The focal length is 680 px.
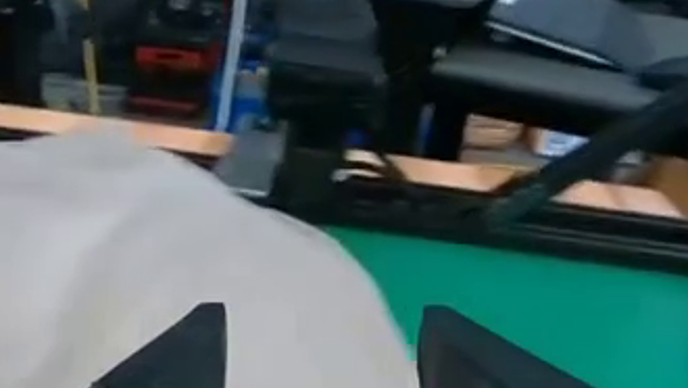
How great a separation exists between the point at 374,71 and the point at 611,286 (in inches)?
9.50

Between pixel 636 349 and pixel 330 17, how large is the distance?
30.4cm

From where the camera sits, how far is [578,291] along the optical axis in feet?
1.724

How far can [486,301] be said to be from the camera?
490 millimetres

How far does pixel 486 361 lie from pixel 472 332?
1.1 centimetres

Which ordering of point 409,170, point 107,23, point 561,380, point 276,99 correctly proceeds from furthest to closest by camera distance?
point 409,170 → point 276,99 → point 107,23 → point 561,380

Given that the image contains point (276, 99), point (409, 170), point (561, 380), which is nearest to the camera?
point (561, 380)

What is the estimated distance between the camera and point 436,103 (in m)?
0.853

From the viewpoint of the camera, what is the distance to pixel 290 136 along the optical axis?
538 mm

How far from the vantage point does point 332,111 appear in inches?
20.16

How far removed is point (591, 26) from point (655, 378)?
636 mm

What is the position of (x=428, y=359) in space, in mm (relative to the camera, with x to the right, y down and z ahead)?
(12, 25, 103)

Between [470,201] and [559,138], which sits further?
[559,138]

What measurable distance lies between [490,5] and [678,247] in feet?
1.405

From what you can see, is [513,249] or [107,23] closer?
[107,23]

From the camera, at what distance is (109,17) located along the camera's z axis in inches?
10.44

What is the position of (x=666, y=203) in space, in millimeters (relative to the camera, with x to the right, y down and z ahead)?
(303, 10, 694)

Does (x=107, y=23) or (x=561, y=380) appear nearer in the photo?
(x=561, y=380)

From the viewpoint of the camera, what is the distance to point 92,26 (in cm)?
26.5

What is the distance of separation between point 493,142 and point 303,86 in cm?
41.7

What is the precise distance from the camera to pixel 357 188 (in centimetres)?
58.2

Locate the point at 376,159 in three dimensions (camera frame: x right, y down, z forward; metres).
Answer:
(0.027, -0.031, 0.632)

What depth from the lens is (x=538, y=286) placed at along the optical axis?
520mm
